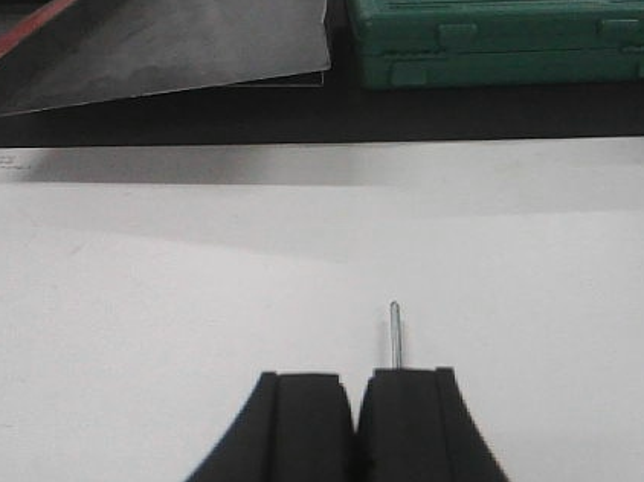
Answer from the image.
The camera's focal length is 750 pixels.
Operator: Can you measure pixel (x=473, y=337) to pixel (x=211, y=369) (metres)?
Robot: Roughly 0.158 m.
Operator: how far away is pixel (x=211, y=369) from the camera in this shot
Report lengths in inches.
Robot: Depth: 17.3 in.
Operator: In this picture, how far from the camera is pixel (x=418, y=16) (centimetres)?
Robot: Close to 70.9 cm.
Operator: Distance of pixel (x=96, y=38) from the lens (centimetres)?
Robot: The depth is 86.6 cm.
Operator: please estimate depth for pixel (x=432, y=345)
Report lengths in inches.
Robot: I'd say 17.8 in.
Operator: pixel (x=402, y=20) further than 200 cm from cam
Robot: No.
